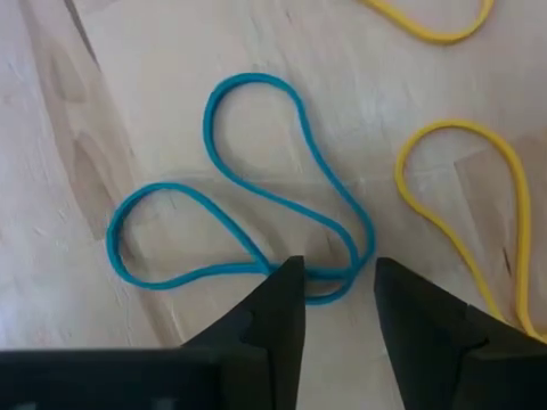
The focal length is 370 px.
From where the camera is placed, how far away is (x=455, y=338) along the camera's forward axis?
0.059 metres

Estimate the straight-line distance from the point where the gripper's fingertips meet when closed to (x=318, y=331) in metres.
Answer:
0.019

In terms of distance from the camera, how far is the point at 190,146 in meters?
0.112

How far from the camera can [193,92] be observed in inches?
4.35

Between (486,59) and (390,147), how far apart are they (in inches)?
1.38

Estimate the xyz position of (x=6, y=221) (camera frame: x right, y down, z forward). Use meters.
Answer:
(-0.084, 0.005, 0.124)

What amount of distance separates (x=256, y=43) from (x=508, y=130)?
75mm

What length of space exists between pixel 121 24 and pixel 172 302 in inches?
3.31

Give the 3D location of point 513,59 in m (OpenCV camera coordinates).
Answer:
(0.065, -0.040, 0.094)

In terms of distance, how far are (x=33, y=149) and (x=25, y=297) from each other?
4.7 cm

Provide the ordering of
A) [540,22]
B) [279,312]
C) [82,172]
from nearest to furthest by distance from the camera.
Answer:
[279,312] < [540,22] < [82,172]

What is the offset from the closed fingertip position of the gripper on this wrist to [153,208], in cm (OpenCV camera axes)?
(-5.7, -1.9, 0.7)

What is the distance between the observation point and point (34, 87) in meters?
0.119

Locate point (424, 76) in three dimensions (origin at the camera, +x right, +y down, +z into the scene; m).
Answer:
(0.042, -0.036, 0.099)

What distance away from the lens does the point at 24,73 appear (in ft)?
0.390

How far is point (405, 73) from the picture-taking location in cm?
10.0

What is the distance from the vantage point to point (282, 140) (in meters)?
0.107

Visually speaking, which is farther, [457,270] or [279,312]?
[457,270]

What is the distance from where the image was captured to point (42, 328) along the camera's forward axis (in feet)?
0.410

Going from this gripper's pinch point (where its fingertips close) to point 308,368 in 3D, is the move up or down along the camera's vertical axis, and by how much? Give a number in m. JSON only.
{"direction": "down", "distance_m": 0.030}

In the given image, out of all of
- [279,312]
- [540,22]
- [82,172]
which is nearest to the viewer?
[279,312]

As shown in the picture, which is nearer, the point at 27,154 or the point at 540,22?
the point at 540,22

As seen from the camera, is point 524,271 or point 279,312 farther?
point 524,271

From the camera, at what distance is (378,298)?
9.8cm

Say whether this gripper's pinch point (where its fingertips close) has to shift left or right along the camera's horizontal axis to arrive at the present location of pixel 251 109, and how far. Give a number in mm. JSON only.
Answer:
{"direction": "left", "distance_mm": 27}

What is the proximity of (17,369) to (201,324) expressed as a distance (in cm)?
8.1

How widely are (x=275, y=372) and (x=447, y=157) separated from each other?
7.5 cm
